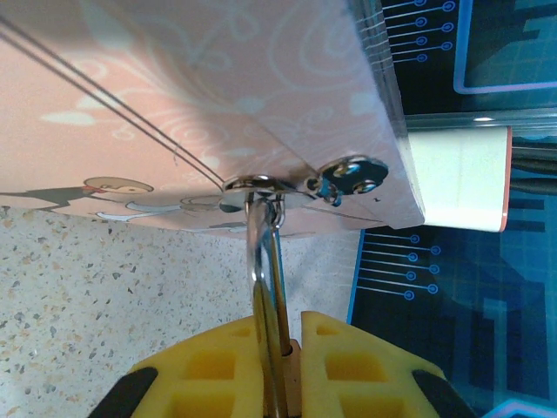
the spot at x=488, y=55 vs the spot at x=411, y=117 nearer camera: The spot at x=488, y=55
real distance the spot at x=446, y=196 to the spot at x=411, y=117: 363mm
distance the spot at x=527, y=280 to the spot at x=177, y=289: 608mm
distance camera to the spot at x=446, y=196: 422mm
camera-to-spot at x=63, y=238 distance: 132mm
